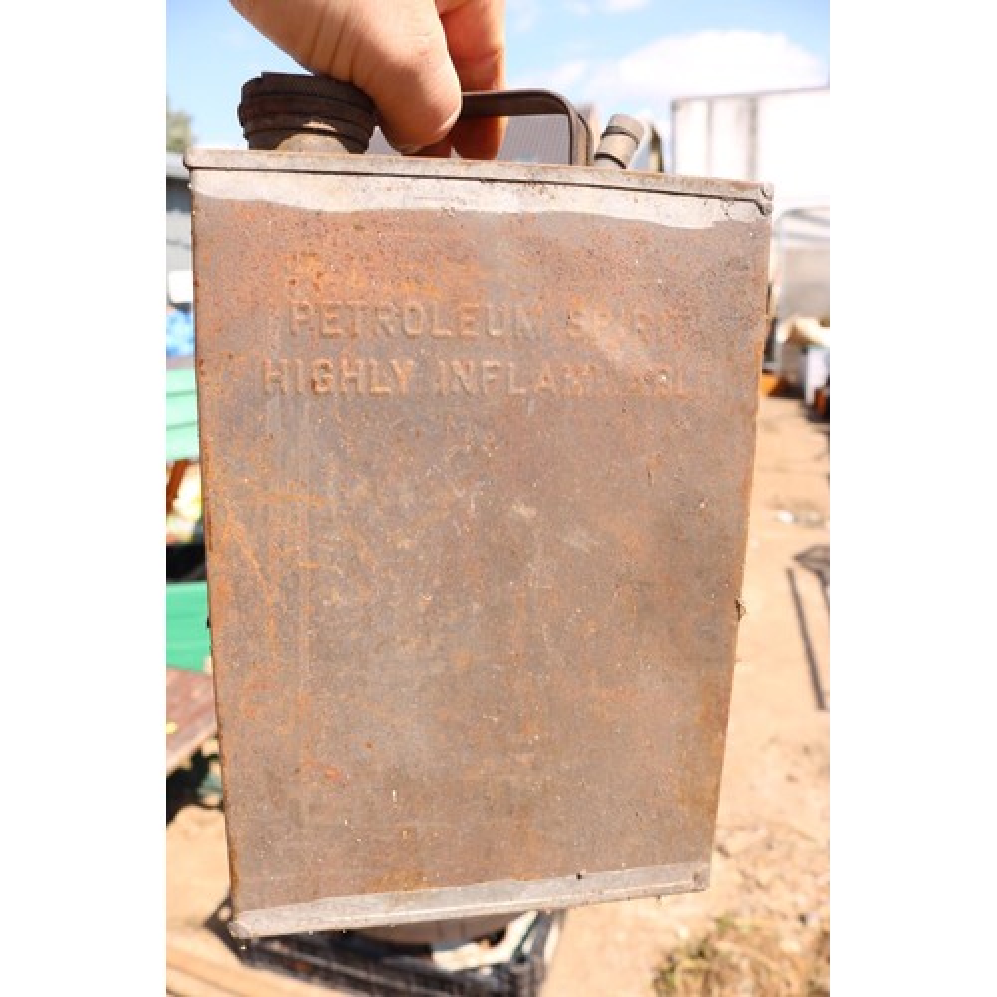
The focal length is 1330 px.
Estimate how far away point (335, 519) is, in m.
0.440
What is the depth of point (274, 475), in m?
0.434
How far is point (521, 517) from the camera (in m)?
0.452
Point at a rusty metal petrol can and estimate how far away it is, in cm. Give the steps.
Position in the image: (469, 523)
Endpoints: (451, 918), (481, 164)
Size in pixels = sqrt((481 - 451)^2 + (918 - 164)^2) = 755 px
Actual size ≈ 25.5 cm
Distance from the camera = focal length * actual size / size in pixels = 1330 * 25.5 / 755 = 44.9 cm
